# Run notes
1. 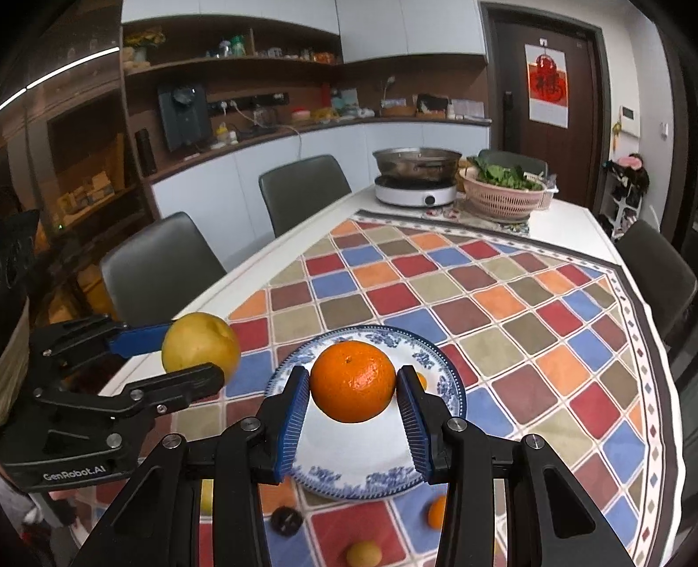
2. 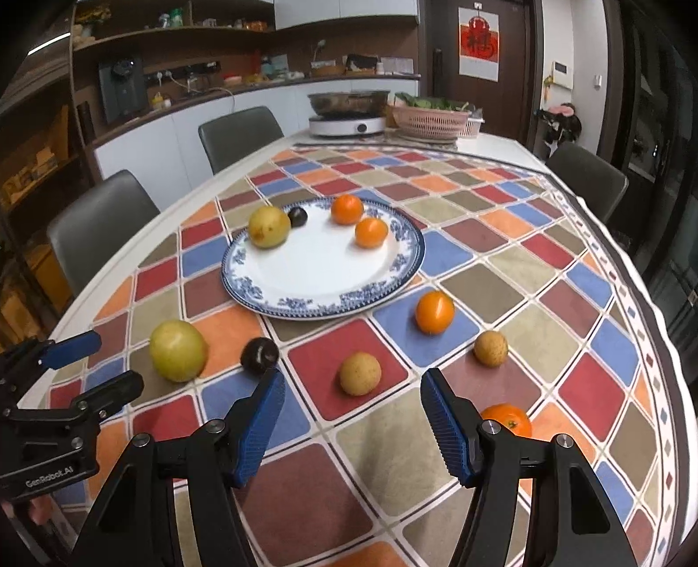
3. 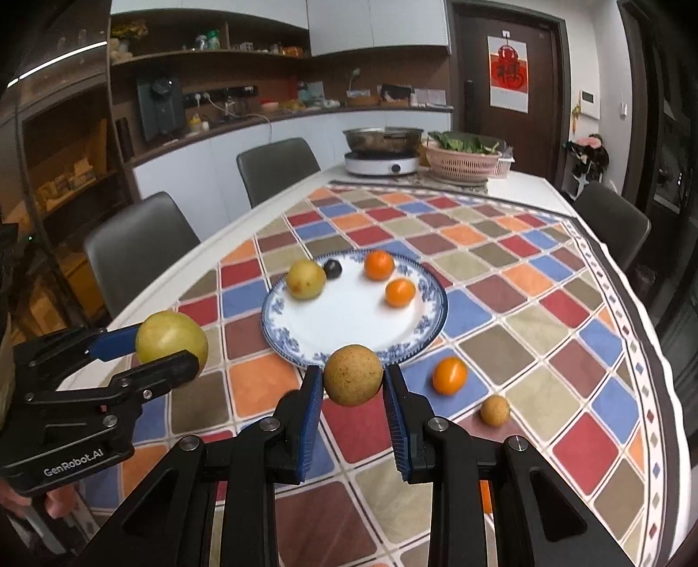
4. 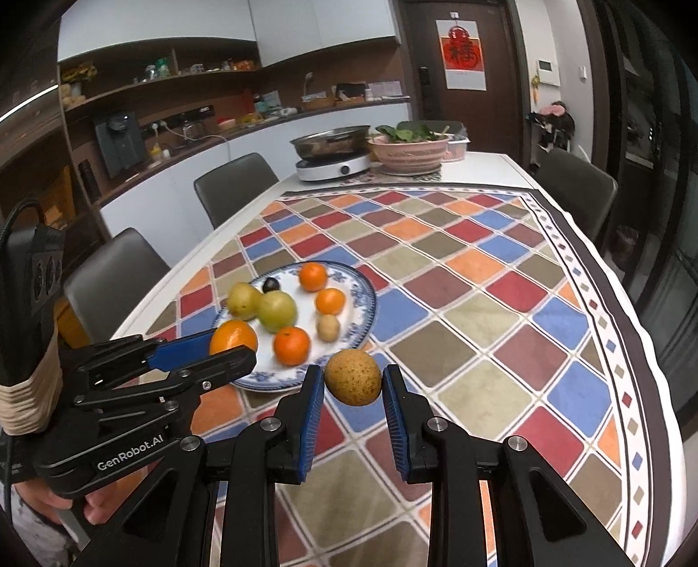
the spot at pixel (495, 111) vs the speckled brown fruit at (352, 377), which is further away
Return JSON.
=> {"result": "spot at pixel (495, 111)"}
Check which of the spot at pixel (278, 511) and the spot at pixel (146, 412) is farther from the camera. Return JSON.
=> {"result": "spot at pixel (278, 511)"}
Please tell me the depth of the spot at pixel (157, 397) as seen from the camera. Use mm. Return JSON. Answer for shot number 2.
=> {"result_mm": 168}
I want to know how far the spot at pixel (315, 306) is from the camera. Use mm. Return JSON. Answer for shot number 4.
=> {"result_mm": 315}
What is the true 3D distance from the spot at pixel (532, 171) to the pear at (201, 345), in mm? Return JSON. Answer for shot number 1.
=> {"result_mm": 1267}
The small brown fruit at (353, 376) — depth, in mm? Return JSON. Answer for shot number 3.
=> {"result_mm": 109}
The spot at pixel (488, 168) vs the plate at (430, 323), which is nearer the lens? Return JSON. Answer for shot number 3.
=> {"result": "plate at (430, 323)"}
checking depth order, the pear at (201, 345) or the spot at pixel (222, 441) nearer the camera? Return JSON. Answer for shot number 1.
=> {"result": "spot at pixel (222, 441)"}
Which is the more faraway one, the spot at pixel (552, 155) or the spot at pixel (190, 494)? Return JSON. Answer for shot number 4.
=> {"result": "spot at pixel (552, 155)"}
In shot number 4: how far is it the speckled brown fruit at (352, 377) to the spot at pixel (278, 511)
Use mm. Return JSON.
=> {"result_mm": 157}
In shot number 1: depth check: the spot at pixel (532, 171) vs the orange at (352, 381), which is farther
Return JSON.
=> {"result": "spot at pixel (532, 171)"}
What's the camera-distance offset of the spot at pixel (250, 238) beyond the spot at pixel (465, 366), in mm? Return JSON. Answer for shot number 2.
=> {"result_mm": 109}
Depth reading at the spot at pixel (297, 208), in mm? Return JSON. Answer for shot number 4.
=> {"result_mm": 656}
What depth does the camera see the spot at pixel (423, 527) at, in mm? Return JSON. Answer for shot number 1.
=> {"result_mm": 153}
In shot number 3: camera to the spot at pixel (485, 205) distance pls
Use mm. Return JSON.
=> {"result_mm": 580}
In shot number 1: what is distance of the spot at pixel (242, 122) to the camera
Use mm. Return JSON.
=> {"result_mm": 1309}
